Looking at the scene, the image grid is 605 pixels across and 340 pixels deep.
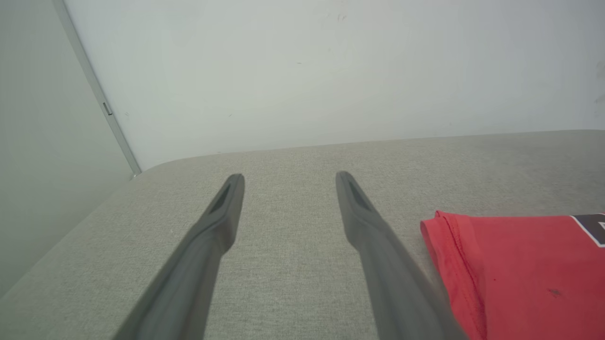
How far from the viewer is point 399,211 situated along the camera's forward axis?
0.944ft

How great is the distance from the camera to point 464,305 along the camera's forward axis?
166 millimetres

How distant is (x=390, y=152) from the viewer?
17.20 inches

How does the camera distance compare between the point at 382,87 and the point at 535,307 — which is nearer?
the point at 535,307

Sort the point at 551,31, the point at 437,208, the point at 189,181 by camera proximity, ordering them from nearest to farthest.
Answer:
the point at 437,208 → the point at 189,181 → the point at 551,31

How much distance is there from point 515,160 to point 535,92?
420 mm

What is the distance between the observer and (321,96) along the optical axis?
62.9 centimetres

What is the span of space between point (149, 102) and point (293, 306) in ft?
2.278

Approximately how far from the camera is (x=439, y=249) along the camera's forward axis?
0.675ft

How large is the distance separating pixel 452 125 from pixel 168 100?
812 mm

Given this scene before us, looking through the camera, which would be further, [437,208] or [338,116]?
[338,116]

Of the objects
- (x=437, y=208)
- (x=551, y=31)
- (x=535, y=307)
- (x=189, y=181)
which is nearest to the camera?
(x=535, y=307)

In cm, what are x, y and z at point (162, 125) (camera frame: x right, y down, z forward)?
(-42.4, -11.1, 68.9)

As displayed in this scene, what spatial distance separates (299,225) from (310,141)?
0.431 meters

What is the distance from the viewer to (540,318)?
15.4cm

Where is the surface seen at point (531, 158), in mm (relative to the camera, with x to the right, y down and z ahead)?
(372, -6, 366)

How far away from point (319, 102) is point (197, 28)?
356 mm

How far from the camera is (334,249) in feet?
0.818

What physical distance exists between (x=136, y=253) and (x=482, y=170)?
0.492 m

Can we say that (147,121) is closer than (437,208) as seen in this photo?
No

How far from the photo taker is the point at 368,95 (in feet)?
2.044

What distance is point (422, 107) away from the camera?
63.3cm

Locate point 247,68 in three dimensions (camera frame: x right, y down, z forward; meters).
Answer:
(-0.147, -0.247, 0.602)
